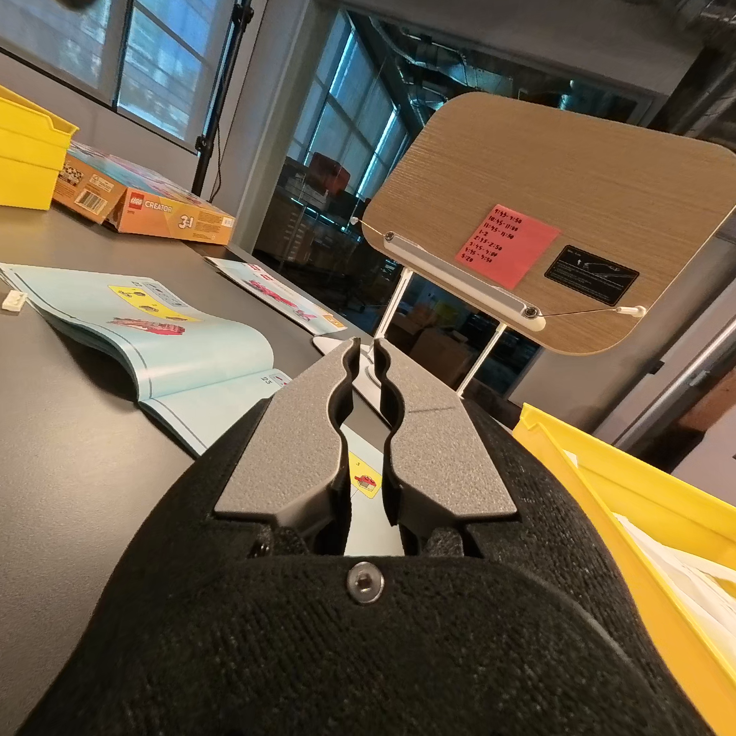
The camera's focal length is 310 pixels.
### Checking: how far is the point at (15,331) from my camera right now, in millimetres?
The z-distance from the camera to the point at (15,331) is 195 millimetres.

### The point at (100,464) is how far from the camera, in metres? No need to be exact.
The point at (100,464) is at a depth of 0.15 metres.

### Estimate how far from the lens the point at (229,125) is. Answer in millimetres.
The distance from the camera to the point at (229,125) is 3029 millimetres.

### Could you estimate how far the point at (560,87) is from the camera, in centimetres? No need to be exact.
Measured from the camera, the point at (560,87) is 276 centimetres away.

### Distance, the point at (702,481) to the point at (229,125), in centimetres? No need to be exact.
Between the point at (702,481) and the point at (229,125), the distance is 510 centimetres.

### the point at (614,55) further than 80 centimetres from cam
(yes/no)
yes

